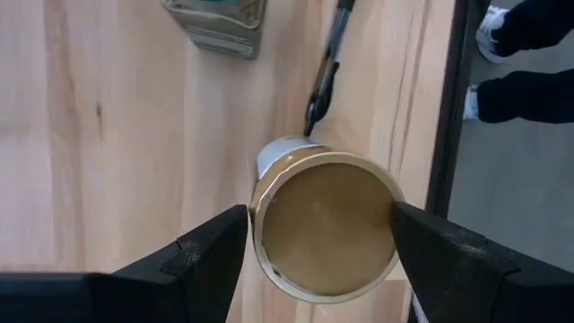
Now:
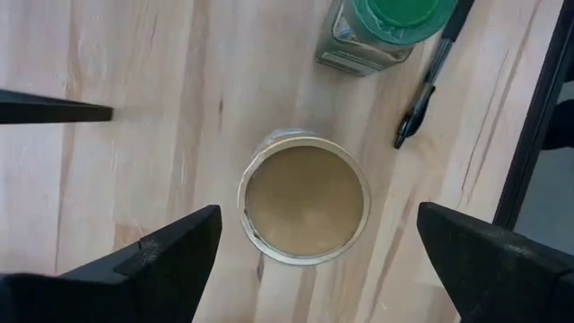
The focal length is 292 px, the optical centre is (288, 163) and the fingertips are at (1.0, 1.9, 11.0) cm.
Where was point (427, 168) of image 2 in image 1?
[347, 150]
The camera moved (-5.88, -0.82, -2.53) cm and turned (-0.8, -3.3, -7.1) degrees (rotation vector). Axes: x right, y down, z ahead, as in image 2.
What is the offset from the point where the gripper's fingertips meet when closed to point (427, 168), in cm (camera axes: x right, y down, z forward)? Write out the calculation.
Match in image 1: (347, 150)
Lens distortion: small
Without the rotation = (347, 150) rotated by (0.8, 3.3, 7.1) degrees = (366, 154)
Disparity in x = 366 - 427 = -61 px
Pixels from centre = 366 - 288 = 78 px
Depth = (focal length * move right - pixels from centre * move ahead) / disparity = (292 * (-5.88) - 78 * (-2.53)) / (-61) = (-1716.96 - (-197.34)) / (-61) = -1519.62 / (-61) = 24.9 cm
Right of the camera = (x - centre x) * depth / focal length = (427 - 288) * 24.9 / 292 = 11.9 cm
Down from the camera = (y - centre y) * depth / focal length = (168 - 163) * 24.9 / 292 = 0.4 cm
From the fingertips = (right, down, depth) - fingertips = (11.9, 0.4, 24.9) - (1.0, 1.9, 11.0) = (10.9, -1.5, 13.9) cm
Between the fingers? no
